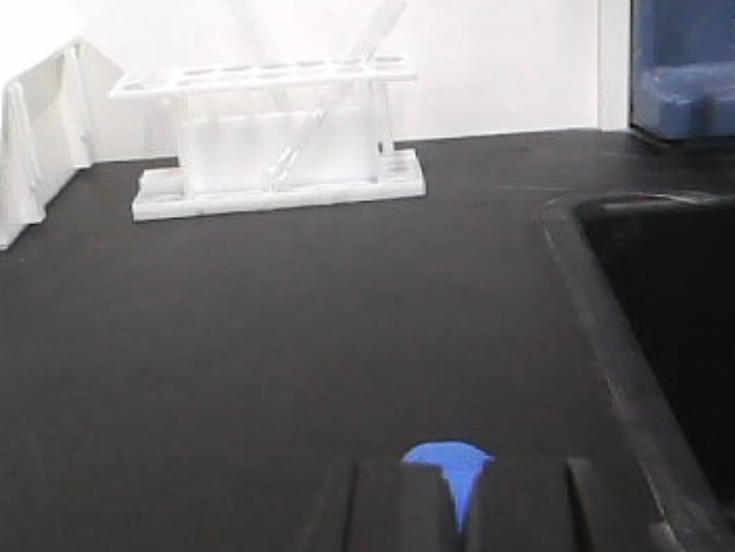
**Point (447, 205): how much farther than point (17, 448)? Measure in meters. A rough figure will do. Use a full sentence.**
Point (447, 205) is farther from the camera than point (17, 448) by 0.26 m.

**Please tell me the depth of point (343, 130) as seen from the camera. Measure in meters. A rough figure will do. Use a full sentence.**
The estimated depth of point (343, 130) from the camera is 0.78 m.

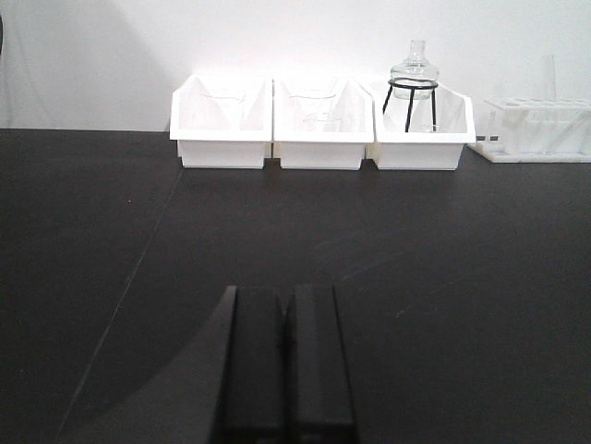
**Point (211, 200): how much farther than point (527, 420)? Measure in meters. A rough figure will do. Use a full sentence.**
Point (211, 200) is farther from the camera than point (527, 420) by 0.31 m.

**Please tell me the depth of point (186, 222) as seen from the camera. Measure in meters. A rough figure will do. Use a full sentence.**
The estimated depth of point (186, 222) from the camera is 0.54 m.

